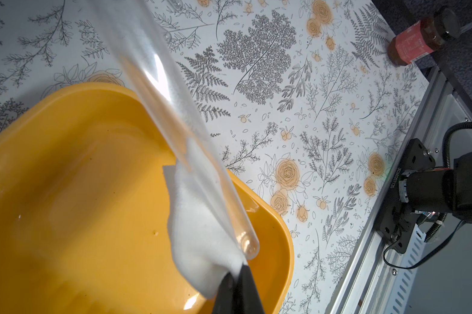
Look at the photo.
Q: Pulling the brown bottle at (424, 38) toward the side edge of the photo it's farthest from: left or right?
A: Left
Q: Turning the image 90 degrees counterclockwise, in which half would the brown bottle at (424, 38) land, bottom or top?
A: Top
